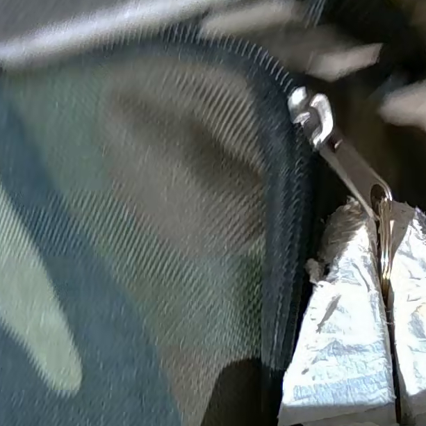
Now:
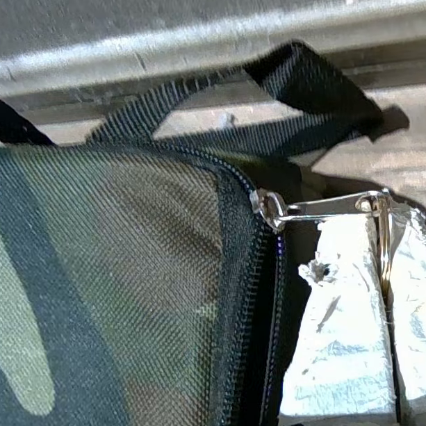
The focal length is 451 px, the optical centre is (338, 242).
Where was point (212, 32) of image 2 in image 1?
out of view
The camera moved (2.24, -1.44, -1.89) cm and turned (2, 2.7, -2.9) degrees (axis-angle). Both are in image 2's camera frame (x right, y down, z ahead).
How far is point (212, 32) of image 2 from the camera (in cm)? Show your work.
Same point in image 1: out of view, so can't triangulate
Estimated depth ≈ 22.9 cm
